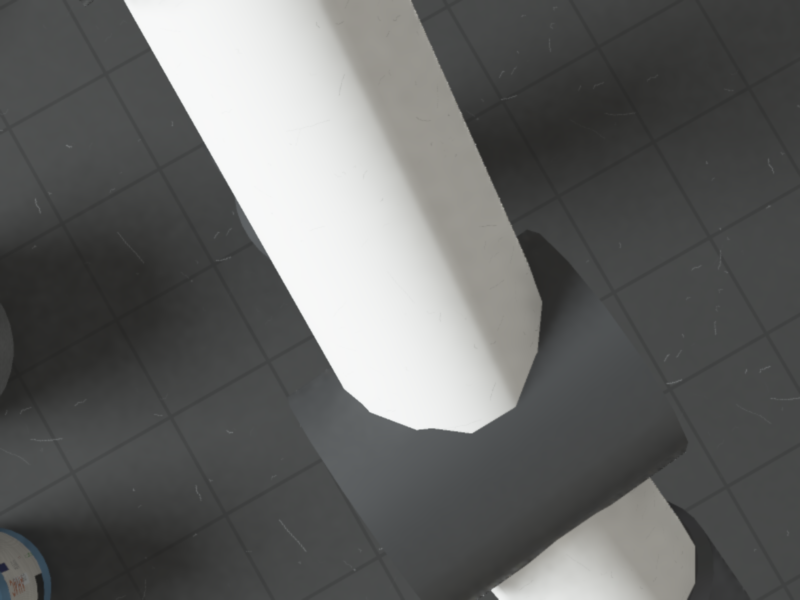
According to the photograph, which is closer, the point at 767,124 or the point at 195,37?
the point at 195,37

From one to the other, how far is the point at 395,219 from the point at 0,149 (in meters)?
0.518

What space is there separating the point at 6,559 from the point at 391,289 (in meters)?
0.449

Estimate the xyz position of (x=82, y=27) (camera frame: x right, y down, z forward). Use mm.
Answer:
(-158, -136, 783)

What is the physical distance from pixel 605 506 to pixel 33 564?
1.473 ft

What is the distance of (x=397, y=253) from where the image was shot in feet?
1.009

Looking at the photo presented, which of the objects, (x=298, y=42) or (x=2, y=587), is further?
(x=2, y=587)

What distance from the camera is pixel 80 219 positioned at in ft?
2.550

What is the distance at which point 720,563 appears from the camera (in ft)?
1.331

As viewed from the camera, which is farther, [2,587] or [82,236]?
[82,236]

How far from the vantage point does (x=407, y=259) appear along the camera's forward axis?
1.013ft

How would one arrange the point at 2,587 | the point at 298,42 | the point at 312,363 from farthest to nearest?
1. the point at 312,363
2. the point at 2,587
3. the point at 298,42

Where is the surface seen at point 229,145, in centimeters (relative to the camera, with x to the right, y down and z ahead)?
(-3.2, -2.9, 29.8)

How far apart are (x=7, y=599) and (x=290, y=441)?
6.24 inches

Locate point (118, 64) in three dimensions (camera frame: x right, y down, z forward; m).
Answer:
(-0.140, -0.117, 0.782)

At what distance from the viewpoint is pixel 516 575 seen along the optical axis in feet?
1.209

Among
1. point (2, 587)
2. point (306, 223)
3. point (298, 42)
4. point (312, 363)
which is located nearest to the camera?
point (298, 42)

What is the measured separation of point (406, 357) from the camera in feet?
1.059

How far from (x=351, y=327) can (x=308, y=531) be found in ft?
1.512

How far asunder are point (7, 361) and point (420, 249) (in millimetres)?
495

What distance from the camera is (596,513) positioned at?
1.182 ft

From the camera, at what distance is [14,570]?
708mm

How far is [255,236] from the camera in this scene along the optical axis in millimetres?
743
